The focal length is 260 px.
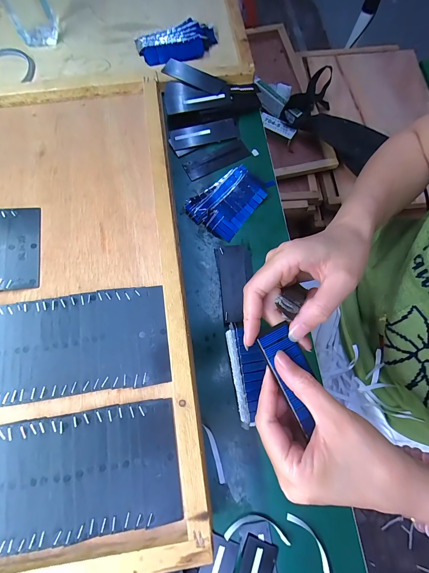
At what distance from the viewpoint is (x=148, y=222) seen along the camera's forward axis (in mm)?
280

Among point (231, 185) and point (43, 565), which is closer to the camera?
point (43, 565)

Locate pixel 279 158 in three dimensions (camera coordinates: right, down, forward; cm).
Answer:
(15.2, -30.2, 60.8)

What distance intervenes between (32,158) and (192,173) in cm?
19.0

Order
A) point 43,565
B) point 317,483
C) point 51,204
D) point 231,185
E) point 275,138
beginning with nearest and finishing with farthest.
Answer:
point 317,483 → point 43,565 → point 51,204 → point 231,185 → point 275,138

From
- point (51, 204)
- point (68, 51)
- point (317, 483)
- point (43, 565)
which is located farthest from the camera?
point (68, 51)

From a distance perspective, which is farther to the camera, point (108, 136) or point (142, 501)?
point (108, 136)

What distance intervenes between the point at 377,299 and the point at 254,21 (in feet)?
4.21

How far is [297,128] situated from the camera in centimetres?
60.2

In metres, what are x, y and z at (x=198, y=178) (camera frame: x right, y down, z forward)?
(-0.022, -0.146, 0.350)

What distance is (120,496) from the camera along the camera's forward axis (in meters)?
0.21

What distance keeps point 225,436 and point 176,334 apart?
0.13m

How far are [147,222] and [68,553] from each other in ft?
0.95

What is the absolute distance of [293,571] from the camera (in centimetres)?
24.1

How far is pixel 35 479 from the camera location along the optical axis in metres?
0.21

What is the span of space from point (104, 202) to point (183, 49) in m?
0.28

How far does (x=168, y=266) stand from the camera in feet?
0.82

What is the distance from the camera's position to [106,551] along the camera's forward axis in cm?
19.7

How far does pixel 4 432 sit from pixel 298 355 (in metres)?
0.25

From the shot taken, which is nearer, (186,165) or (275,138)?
(186,165)

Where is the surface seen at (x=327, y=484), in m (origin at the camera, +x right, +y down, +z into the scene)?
(0.069, 0.121, 0.158)

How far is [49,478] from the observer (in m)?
0.21

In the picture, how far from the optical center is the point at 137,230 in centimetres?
27.9
